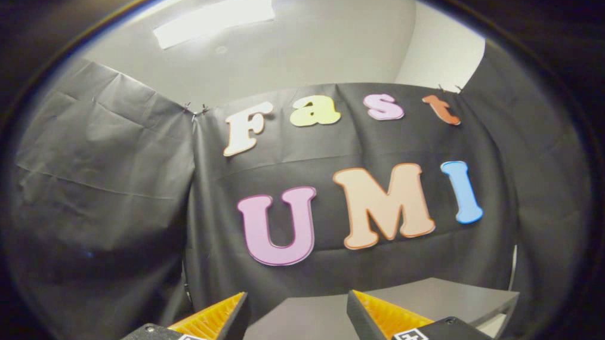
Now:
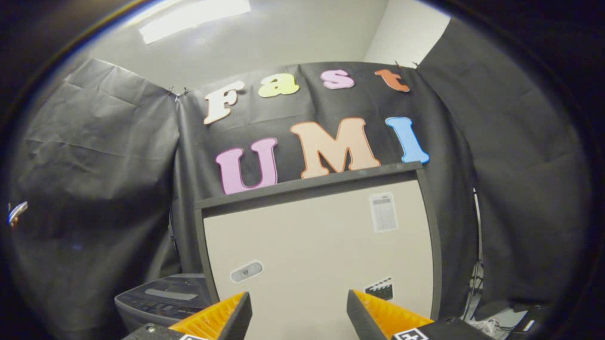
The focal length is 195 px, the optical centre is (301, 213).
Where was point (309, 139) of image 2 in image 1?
[357, 193]
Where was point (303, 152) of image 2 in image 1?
[349, 210]
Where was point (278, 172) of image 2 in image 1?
[315, 233]
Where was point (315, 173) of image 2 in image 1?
[362, 239]
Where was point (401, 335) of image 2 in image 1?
on the gripper
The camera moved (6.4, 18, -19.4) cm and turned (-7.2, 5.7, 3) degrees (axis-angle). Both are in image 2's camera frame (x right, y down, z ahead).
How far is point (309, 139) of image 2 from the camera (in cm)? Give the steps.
Same point in image 1: (357, 193)
Lens distortion: too large to triangulate
Estimated depth ≈ 72.3 cm
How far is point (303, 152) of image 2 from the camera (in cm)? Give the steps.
Same point in image 1: (349, 210)
Lens distortion: too large to triangulate
Estimated depth ≈ 72.0 cm
